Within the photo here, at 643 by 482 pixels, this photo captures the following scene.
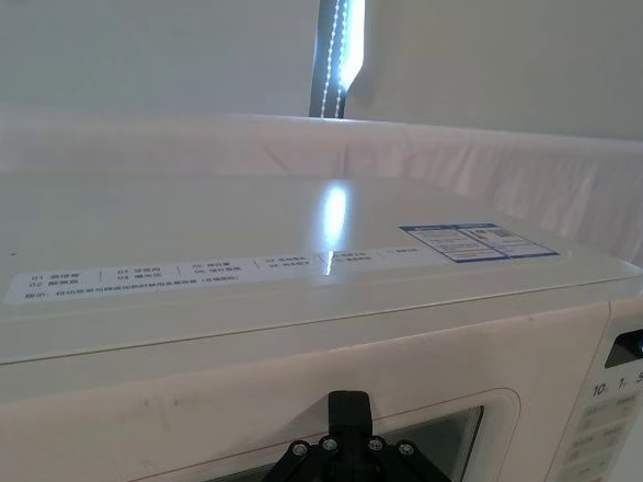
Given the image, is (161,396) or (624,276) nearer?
(161,396)

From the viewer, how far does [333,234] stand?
284mm

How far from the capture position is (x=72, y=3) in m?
0.54

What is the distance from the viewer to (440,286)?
22.4cm

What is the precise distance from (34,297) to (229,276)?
0.266ft

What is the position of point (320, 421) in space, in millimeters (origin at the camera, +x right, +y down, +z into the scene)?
(0, 73, 175)

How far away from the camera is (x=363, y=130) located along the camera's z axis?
0.53 m

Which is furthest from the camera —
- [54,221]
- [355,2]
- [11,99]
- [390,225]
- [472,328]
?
[355,2]

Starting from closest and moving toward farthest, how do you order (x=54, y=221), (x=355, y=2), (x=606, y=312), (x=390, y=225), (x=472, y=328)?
(x=472, y=328) → (x=606, y=312) → (x=54, y=221) → (x=390, y=225) → (x=355, y=2)

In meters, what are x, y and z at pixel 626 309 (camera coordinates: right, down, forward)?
(0.170, 0.038, 0.239)

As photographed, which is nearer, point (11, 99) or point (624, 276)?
point (624, 276)

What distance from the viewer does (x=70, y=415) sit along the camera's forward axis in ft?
0.46

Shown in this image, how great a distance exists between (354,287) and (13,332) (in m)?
0.14

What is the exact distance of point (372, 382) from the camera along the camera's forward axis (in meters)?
0.18

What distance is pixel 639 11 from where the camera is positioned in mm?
1009

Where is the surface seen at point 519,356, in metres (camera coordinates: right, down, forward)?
(0.098, 0.057, 0.212)

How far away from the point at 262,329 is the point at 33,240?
0.475ft

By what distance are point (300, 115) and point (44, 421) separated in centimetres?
65.2

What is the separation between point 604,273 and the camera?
0.884ft

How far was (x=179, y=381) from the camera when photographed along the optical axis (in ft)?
0.50

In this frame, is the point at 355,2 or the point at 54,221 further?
the point at 355,2

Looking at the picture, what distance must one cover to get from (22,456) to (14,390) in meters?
0.02

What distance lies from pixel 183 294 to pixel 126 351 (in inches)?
1.43
